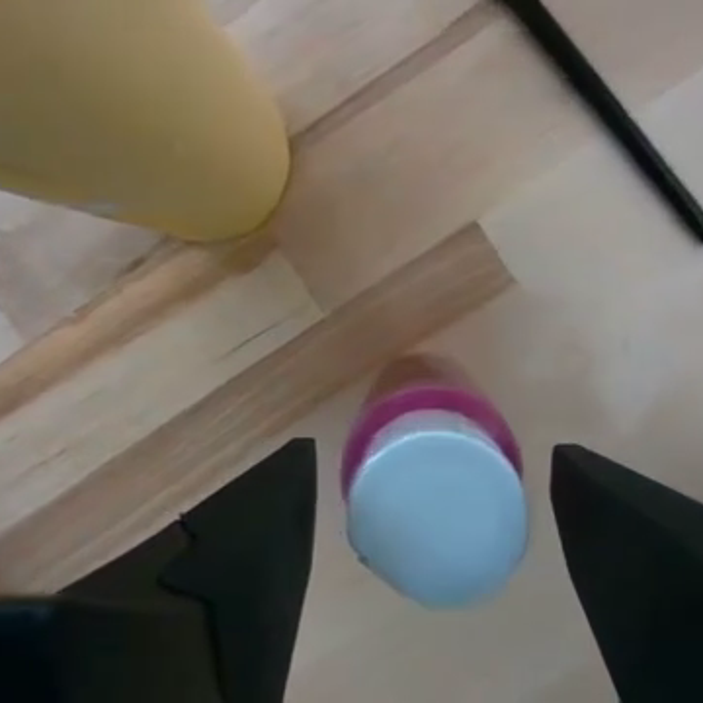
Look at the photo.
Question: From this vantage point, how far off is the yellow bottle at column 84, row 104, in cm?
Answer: Somewhere near 8.3 cm.

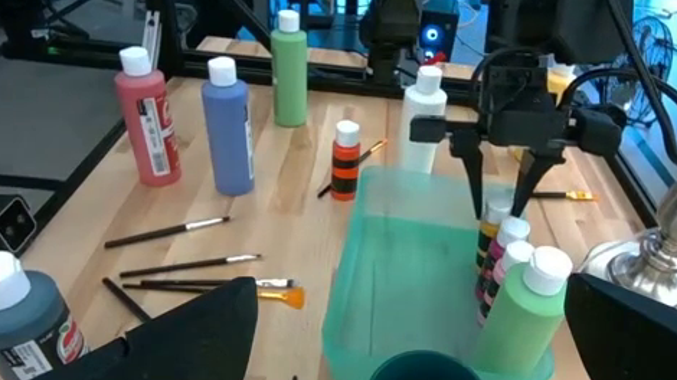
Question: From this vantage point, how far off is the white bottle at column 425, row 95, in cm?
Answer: Somewhere near 53.5 cm.

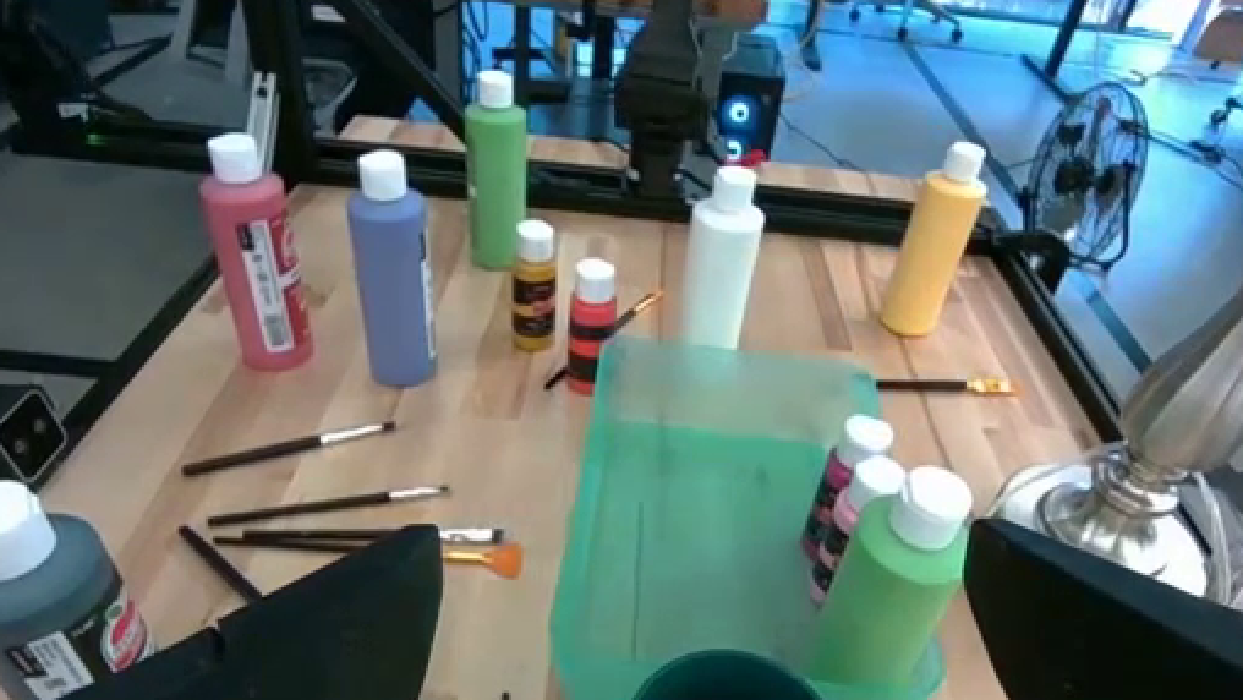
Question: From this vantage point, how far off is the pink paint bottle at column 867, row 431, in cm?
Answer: Somewhere near 43.2 cm.

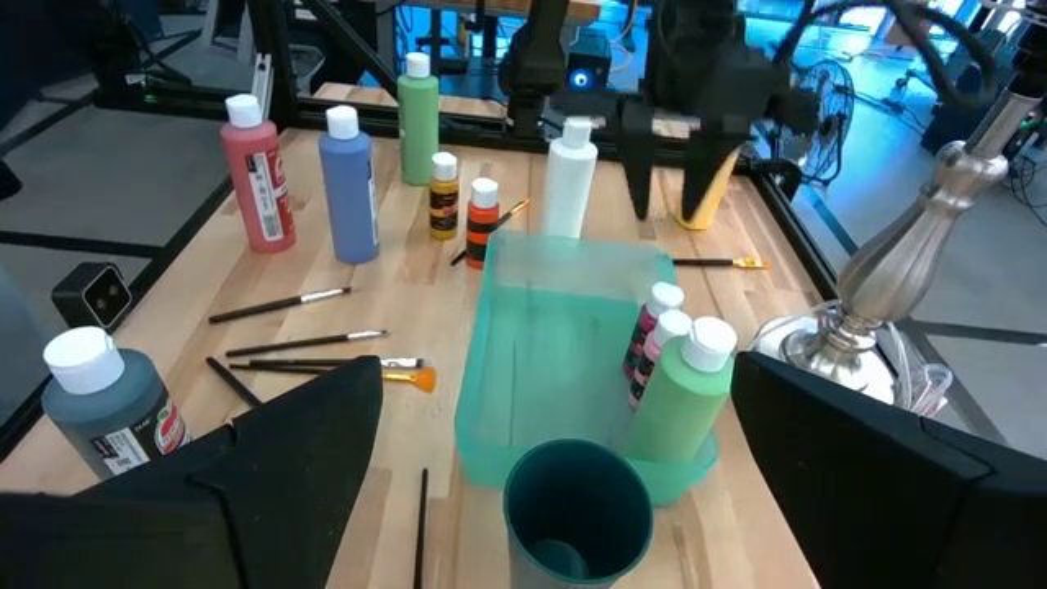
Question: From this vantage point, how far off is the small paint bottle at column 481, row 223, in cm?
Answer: Somewhere near 55.4 cm.

